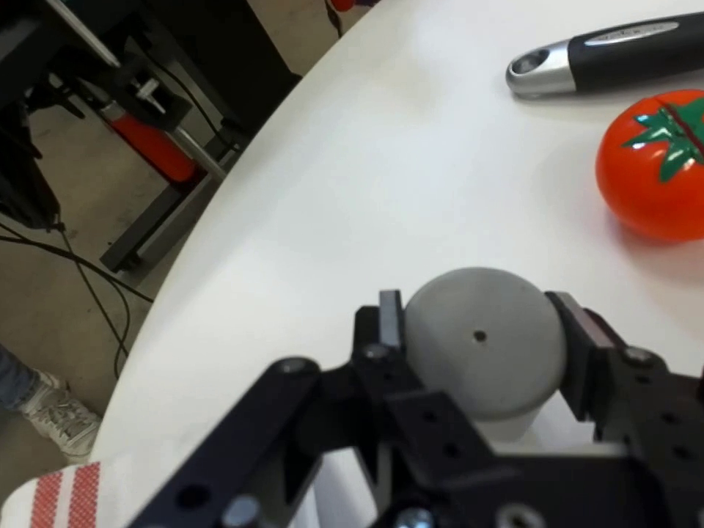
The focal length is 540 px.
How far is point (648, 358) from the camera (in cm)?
12.6
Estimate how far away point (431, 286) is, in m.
0.162
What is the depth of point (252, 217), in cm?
30.8
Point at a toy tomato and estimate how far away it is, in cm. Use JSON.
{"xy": [688, 166], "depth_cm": 18.0}
